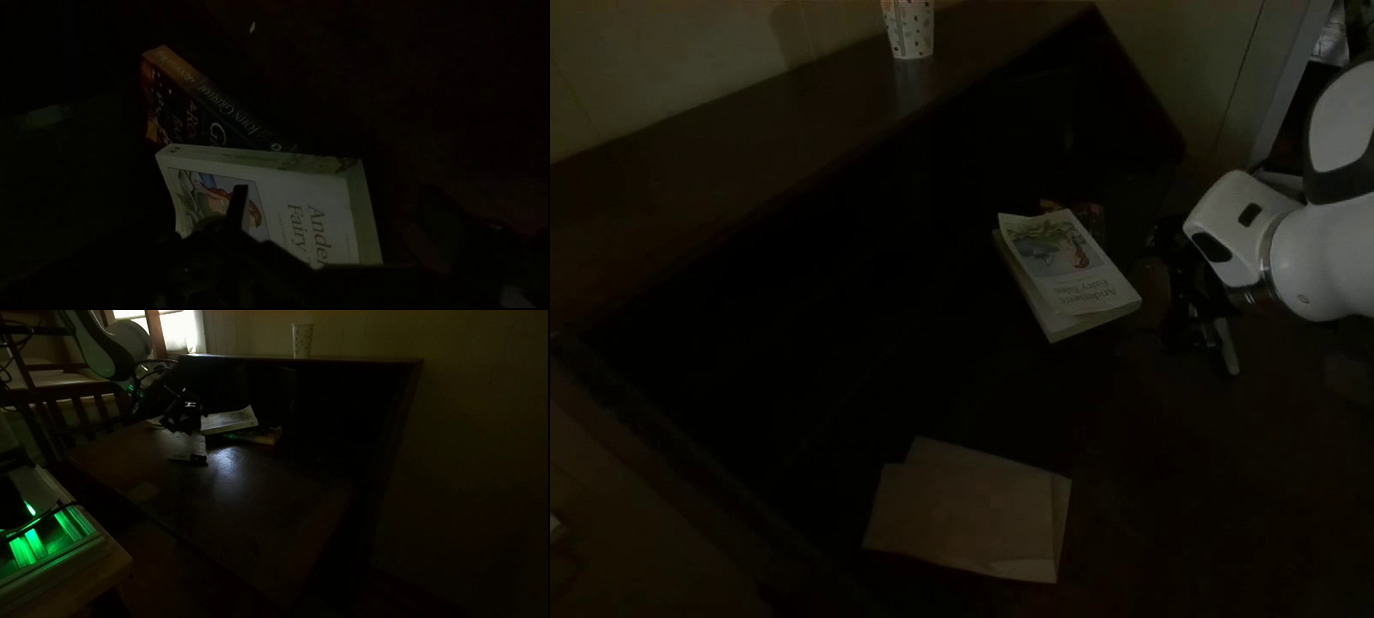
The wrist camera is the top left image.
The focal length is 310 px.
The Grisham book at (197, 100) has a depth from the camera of 11.0 inches.
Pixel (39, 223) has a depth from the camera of 12.9 inches.
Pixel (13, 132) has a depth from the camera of 12.5 inches.
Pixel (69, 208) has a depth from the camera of 13.5 inches.
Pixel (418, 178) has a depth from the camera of 7.7 inches.
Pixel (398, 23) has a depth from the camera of 6.8 inches.
